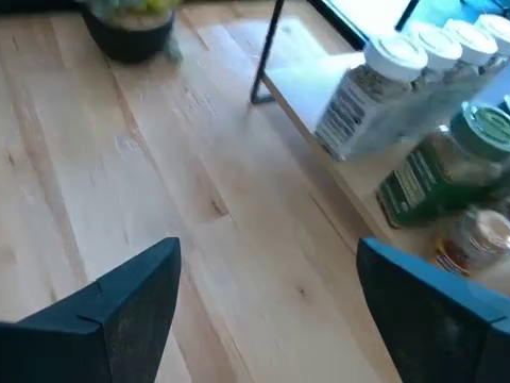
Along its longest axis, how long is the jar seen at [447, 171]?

~0.110 meters

